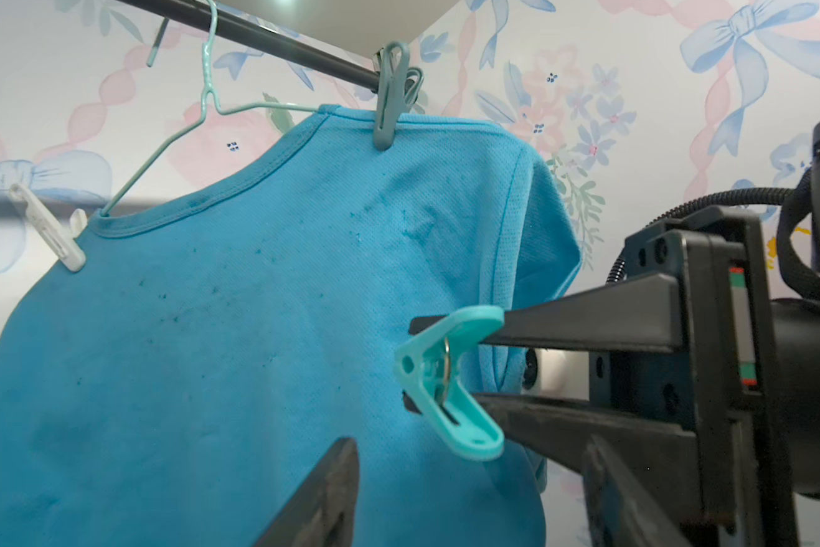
[request] Right or left: which direction should I push the blue t-shirt at (187, 367) to close its gap with the photo's centre line?
[reply] Right
[request] Should a centred tool travel away from or towards the right side of the frame to grab the blue t-shirt at (187, 367)?
[reply] Away from
